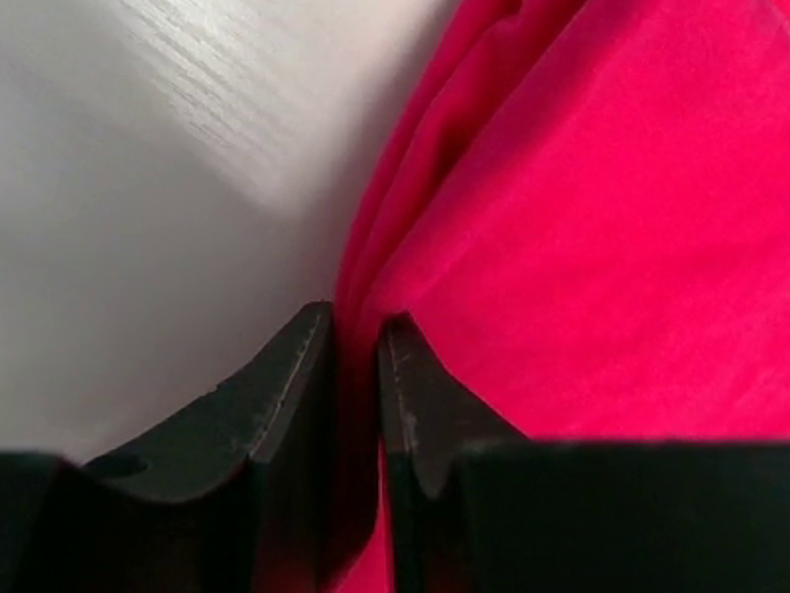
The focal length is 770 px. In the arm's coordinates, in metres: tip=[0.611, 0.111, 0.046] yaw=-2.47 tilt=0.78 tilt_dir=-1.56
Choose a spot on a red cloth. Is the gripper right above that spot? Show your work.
Red cloth: at (623, 213)
Where the gripper would land: (329, 297)
Gap right in the picture ≈ 0.065 m
Gap up in the picture ≈ 0.014 m
Picture right, in the arm's axes = (cos(yaw), sin(yaw)) = (cos(-2.47), sin(-2.47)) = (-0.783, -0.622)
Picture up, in the arm's axes = (-sin(yaw), cos(yaw)) = (0.622, -0.783)
Move = gap right × picture right + gap up × picture up = 0.065 × (-0.783, -0.622) + 0.014 × (0.622, -0.783) = (-0.042, -0.051) m
Goal = tip + move = (0.611, 0.111) + (-0.042, -0.051) = (0.569, 0.060) m
Distance to move = √((-0.042)² + (-0.051)²) = 0.066 m
Lined up (within 0.02 m)? 0.066 ≥ 0.02, so no
